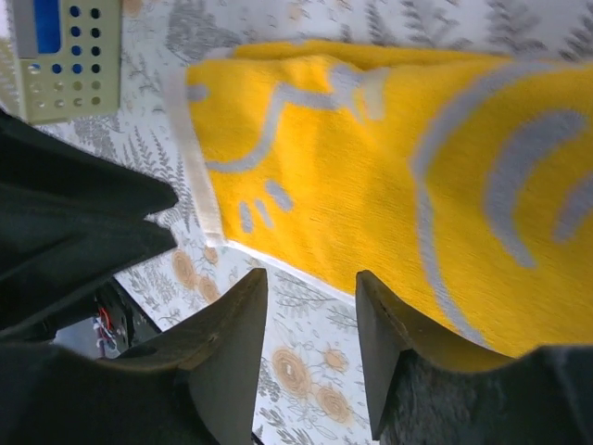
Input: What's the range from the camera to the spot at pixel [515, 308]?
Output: 147 millimeters
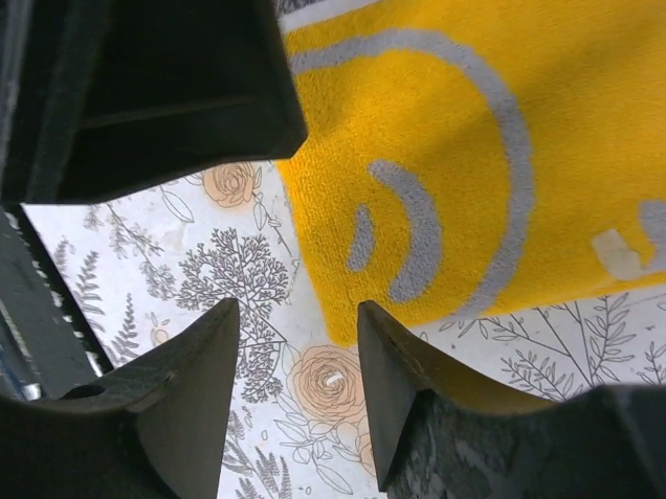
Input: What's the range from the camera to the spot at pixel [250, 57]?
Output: 100 millimeters
